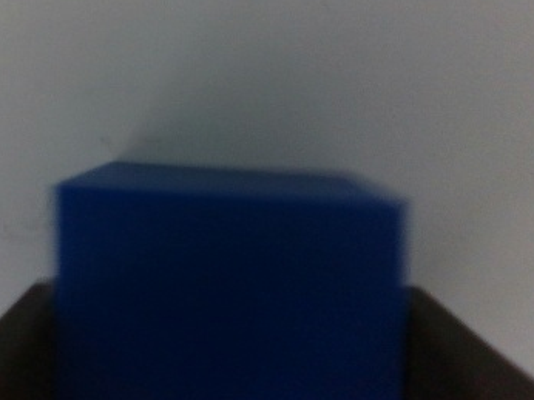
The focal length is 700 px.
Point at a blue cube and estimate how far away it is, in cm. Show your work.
Position in the image: (230, 295)
Opposite edges: (56, 294), (405, 294)
Apparent size = 405 - 56 = 349 px
Actual size: about 5.1 cm
Distance = focal length * actual size / apparent size = 700 * 5.1 / 349 = 10.2 cm
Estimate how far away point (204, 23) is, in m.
0.152
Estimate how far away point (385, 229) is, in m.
0.100
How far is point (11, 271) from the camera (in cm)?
16.0
